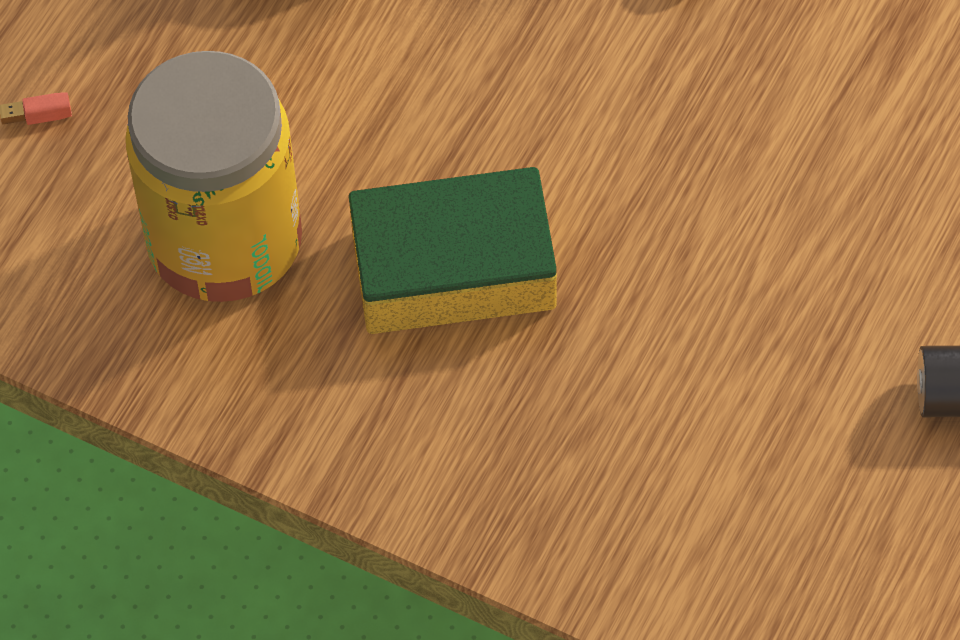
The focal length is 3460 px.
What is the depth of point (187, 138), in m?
1.554
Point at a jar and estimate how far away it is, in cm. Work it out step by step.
Location: (214, 176)
Endpoints: (134, 186), (293, 165)
Size in pixels = √((293 - 134)² + (186 - 165)²) = 160 px
True size ≈ 7.4 cm
Depth = focal length · true size / size in pixels = 3460 · 7.4 / 160 = 160.0 cm
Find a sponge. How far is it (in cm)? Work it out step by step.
Location: (453, 250)
Endpoints: (357, 263), (550, 237)
Size in pixels = √((550 - 357)² + (263 - 237)²) = 195 px
True size ≈ 9.1 cm
Depth = focal length · true size / size in pixels = 3460 · 9.1 / 195 = 161.5 cm
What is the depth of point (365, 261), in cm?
160.8
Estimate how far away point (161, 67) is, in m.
1.573
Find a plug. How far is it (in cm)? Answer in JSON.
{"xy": [37, 109], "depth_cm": 168.4}
